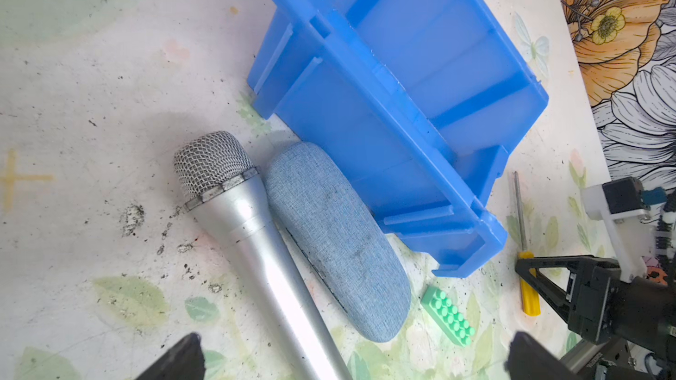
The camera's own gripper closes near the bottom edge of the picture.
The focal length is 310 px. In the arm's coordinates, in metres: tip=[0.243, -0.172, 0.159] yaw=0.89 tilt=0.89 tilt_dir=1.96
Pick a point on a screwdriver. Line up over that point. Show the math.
Screwdriver: pixel (531, 304)
Spot straight below the gripper: (247, 311)
Error right in the image: about 0.328 m
Error up in the image: about -0.011 m, after correcting for the viewing angle (in raw pixels, the point is above the landing spot)
Image right, in the arm's axes = (cos(yaw), sin(yaw)) = (cos(0.89), sin(0.89)) = (0.629, 0.777)
Image up, in the arm's axes = (-sin(yaw), cos(yaw)) = (-0.777, 0.629)
Move = error right * image right + error up * image up = 0.328 * (0.629, 0.777) + (-0.011) * (-0.777, 0.629) = (0.215, 0.248) m
Goal = tip + move = (0.243, -0.172) + (0.215, 0.248) = (0.458, 0.076) m
Distance to move = sqrt(0.215^2 + 0.248^2) = 0.328 m
Already lined up (within 0.02 m)? 0.328 >= 0.02, so no
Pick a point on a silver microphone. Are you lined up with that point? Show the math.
Silver microphone: pixel (216, 171)
Spot straight below the gripper: (247, 311)
Error right in the image: about -0.035 m
Error up in the image: about 0.077 m
Image right, in the arm's axes = (cos(yaw), sin(yaw)) = (cos(0.89), sin(0.89)) = (0.629, 0.777)
Image up, in the arm's axes = (-sin(yaw), cos(yaw)) = (-0.777, 0.629)
Move = error right * image right + error up * image up = -0.035 * (0.629, 0.777) + 0.077 * (-0.777, 0.629) = (-0.082, 0.021) m
Goal = tip + move = (0.243, -0.172) + (-0.082, 0.021) = (0.161, -0.151) m
Distance to move = sqrt((-0.082)^2 + 0.021^2) = 0.085 m
Lined up (within 0.02 m)? 0.085 >= 0.02, so no
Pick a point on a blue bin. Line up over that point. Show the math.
Blue bin: pixel (391, 71)
Spot straight below the gripper: (247, 311)
Error right in the image: about 0.127 m
Error up in the image: about 0.217 m
Image right, in the arm's axes = (cos(yaw), sin(yaw)) = (cos(0.89), sin(0.89)) = (0.629, 0.777)
Image up, in the arm's axes = (-sin(yaw), cos(yaw)) = (-0.777, 0.629)
Move = error right * image right + error up * image up = 0.127 * (0.629, 0.777) + 0.217 * (-0.777, 0.629) = (-0.089, 0.235) m
Goal = tip + move = (0.243, -0.172) + (-0.089, 0.235) = (0.154, 0.063) m
Distance to move = sqrt((-0.089)^2 + 0.235^2) = 0.251 m
Already lined up (within 0.02 m)? 0.251 >= 0.02, so no
